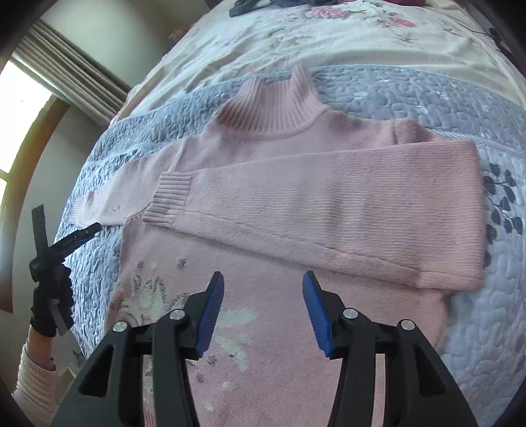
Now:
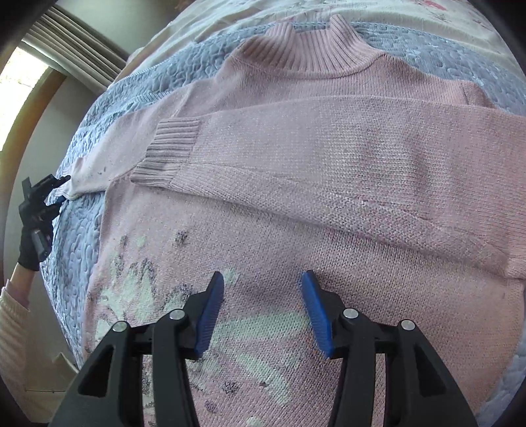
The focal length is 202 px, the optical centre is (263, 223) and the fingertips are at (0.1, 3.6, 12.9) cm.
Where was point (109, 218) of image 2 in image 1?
[127, 248]
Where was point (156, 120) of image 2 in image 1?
[158, 170]
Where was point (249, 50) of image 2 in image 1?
[223, 116]
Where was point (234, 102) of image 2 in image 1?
[215, 159]
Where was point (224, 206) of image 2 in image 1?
[208, 242]
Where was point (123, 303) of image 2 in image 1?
[141, 308]
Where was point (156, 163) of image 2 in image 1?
[161, 208]
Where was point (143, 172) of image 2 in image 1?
[152, 215]
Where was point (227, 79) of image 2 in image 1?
[209, 139]
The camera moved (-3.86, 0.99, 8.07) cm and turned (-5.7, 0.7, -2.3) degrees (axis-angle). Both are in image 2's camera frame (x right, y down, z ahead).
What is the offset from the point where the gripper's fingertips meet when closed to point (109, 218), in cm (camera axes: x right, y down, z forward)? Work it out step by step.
In image 1: (127, 248)
Lens distortion: too large to triangulate
Depth by eye ≈ 20.1 cm
Right of the camera ≈ -19.4 cm
Down from the camera ≈ -0.7 cm
From the fingertips = (right, down, depth) - fingertips = (-19.4, -0.7, 20.1) - (0.1, 3.6, 12.9) = (-19.5, -4.3, 7.2) cm
Would the fingertips close on that exact spot? no
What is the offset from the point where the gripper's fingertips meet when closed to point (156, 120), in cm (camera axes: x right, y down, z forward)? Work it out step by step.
In image 1: (158, 170)
Lens distortion: too large to triangulate
Depth by eye ≈ 23.3 cm
Right of the camera ≈ -15.2 cm
Down from the camera ≈ -14.9 cm
From the fingertips = (right, down, depth) - fingertips = (-15.2, -14.9, 23.3) - (0.1, 3.6, 12.9) = (-15.3, -18.5, 10.4) cm
Would the fingertips close on that exact spot? no
